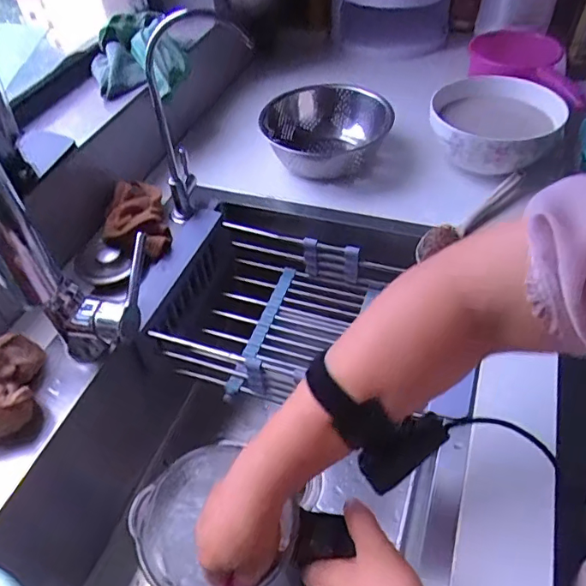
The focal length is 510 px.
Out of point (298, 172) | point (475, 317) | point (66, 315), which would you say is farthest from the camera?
point (298, 172)

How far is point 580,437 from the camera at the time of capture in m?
0.574

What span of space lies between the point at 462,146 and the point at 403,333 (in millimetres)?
423

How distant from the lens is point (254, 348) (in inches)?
25.09

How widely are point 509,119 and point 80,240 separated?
25.81 inches

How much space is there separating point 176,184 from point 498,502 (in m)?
0.515

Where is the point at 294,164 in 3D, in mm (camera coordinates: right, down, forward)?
(2, -178, 702)

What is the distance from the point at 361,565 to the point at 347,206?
54.2cm

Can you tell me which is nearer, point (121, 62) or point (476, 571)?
point (476, 571)

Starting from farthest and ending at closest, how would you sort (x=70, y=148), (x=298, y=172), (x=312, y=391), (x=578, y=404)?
(x=298, y=172)
(x=70, y=148)
(x=578, y=404)
(x=312, y=391)

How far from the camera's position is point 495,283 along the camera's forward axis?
30.1cm

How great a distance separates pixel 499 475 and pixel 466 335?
6.52 inches

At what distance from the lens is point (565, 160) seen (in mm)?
673

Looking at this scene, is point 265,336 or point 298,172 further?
point 298,172

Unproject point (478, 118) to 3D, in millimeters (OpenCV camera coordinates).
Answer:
(284, -267, 778)

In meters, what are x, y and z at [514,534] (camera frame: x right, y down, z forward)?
(0.174, 0.189, 0.398)

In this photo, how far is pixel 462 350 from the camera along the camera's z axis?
0.330 meters

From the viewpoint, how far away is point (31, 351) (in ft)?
1.732

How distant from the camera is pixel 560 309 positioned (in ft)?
0.884

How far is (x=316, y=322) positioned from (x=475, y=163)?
29.9cm

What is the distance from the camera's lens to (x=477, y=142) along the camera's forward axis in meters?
0.641

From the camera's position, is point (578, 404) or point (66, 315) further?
point (578, 404)

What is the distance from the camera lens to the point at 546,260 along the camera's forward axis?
261 mm
